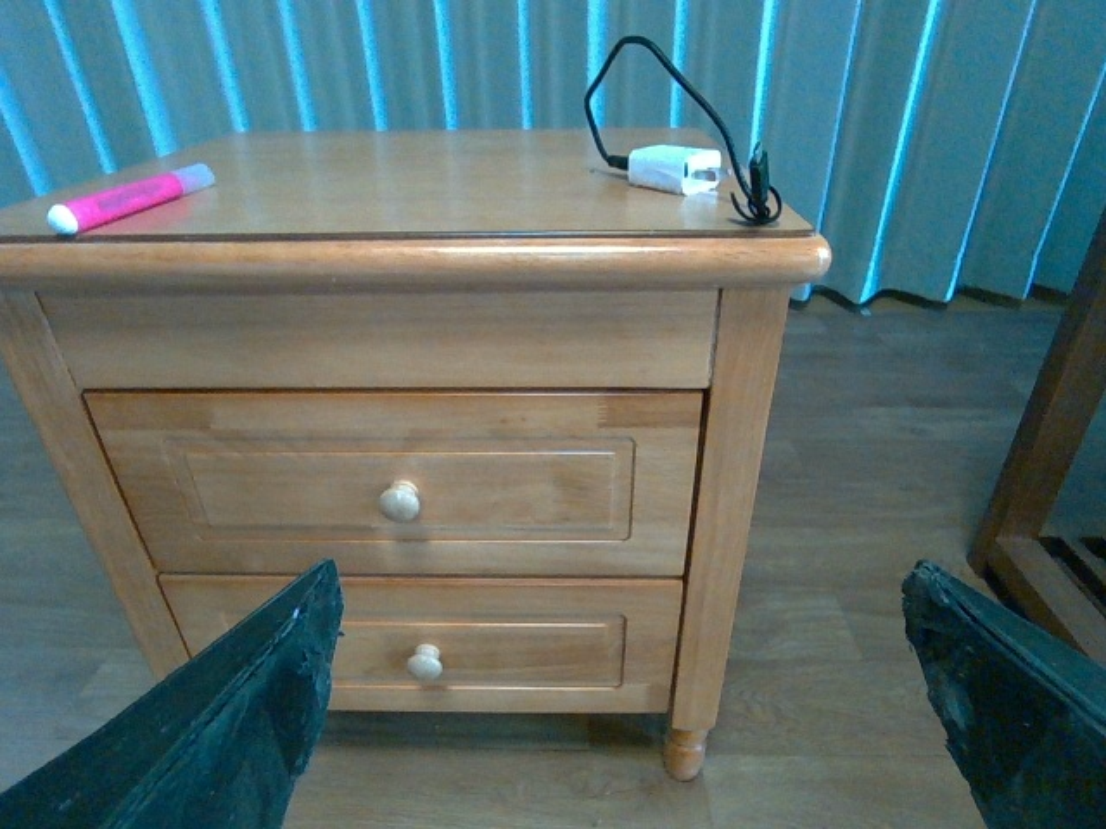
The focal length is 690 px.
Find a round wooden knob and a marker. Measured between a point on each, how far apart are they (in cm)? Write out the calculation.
Round wooden knob: pixel (400, 501), depth: about 42.3 cm
Marker: pixel (130, 197), depth: about 39.3 cm
Gap across the image: about 23.3 cm
Depth gap = 42.3 - 39.3 = 3.0 cm
Straight-line distance = sqrt(gap across the image^2 + depth gap^2) = sqrt(23.3^2 + 3.0^2) = 23.5 cm
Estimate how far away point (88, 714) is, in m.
0.682
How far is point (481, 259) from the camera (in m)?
0.348
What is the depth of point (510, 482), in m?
0.433
